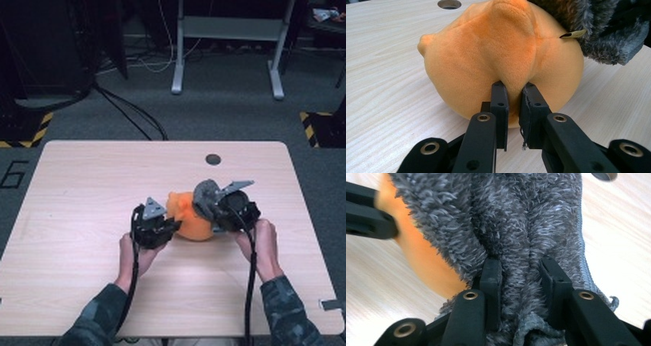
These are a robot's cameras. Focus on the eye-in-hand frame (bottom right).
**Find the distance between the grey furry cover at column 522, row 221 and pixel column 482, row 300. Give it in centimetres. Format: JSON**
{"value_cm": 5}

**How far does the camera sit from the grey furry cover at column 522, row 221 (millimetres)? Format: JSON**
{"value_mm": 97}

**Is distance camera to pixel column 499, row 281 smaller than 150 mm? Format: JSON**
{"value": true}

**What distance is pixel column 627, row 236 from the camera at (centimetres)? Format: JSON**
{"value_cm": 24}

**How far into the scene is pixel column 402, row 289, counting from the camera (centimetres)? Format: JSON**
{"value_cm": 19}

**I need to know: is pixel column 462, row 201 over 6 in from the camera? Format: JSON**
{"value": false}

